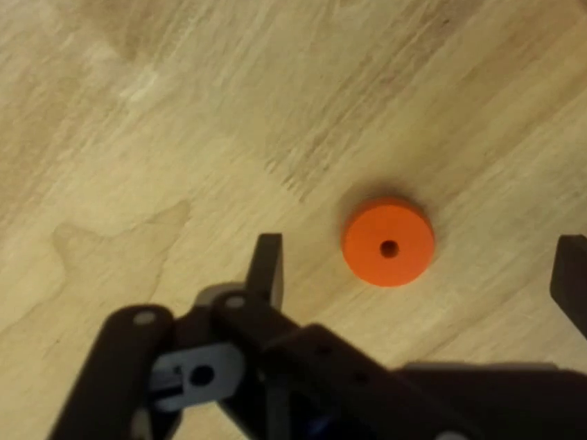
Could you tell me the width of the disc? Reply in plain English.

roughly 3.6 cm

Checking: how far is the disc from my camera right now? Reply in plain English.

The depth is 20.0 cm.

